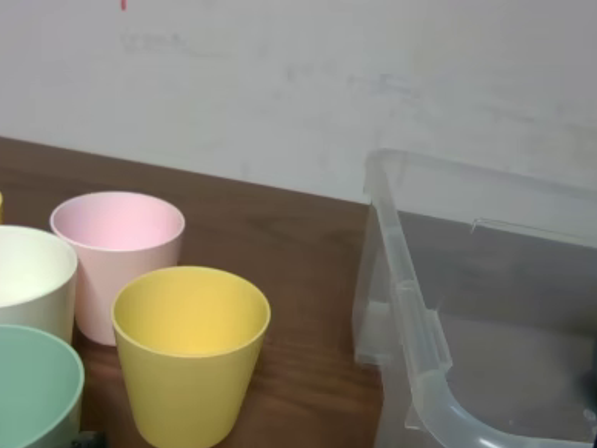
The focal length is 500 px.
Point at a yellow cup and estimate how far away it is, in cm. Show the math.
Position in the image: (191, 314)
Endpoints: (148, 440), (206, 268)
Size in the image = sqrt((206 - 148)**2 + (440 - 268)**2) = 182 px
Physical size ~ 9.9 cm
Depth = focal length * physical size / size in the image = 500 * 9.9 / 182 = 27.2 cm
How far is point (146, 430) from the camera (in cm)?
26.9
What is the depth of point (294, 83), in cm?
54.5
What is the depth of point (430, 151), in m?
0.59
